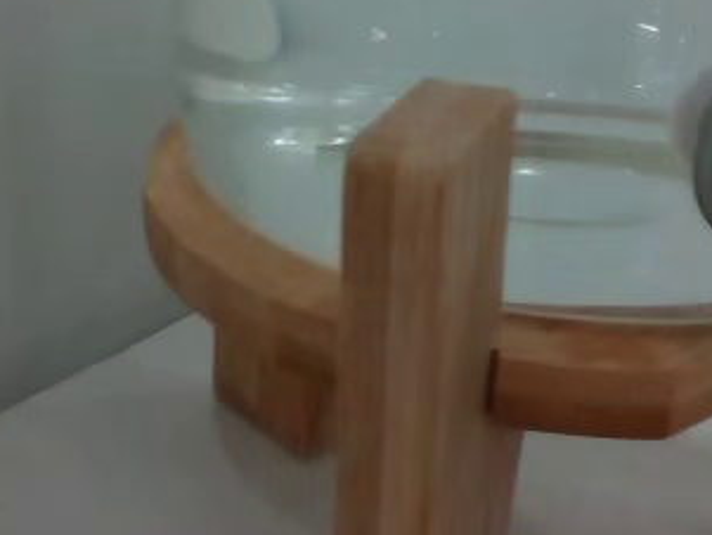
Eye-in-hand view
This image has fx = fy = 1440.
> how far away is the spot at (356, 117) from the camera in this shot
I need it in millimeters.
224 mm.
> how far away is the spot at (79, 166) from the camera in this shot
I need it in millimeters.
388 mm.
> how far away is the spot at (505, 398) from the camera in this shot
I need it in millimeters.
220 mm.
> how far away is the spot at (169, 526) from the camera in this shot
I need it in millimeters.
342 mm.
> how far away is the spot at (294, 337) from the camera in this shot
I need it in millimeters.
229 mm.
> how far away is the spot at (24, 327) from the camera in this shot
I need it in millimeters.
391 mm.
